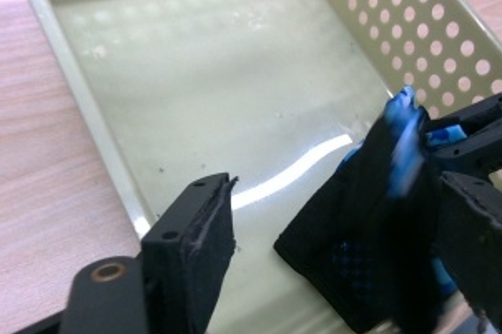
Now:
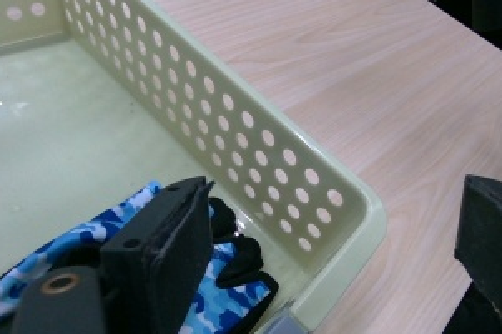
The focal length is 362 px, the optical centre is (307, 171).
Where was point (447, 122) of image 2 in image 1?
out of view
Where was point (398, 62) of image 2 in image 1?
out of view
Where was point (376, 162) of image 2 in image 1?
out of view
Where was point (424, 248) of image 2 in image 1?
out of view
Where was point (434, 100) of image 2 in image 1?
out of view
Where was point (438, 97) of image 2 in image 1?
out of view
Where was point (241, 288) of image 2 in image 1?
hidden
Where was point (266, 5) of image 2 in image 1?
out of view
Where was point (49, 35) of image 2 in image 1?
out of view
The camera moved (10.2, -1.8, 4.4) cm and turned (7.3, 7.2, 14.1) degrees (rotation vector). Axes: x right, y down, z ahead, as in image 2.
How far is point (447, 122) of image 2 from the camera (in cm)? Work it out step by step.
In image 1: out of view, so can't triangulate
Estimated depth ~ 35.4 cm
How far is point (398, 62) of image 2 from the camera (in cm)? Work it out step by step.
In image 1: out of view, so can't triangulate
Estimated depth ~ 39.4 cm
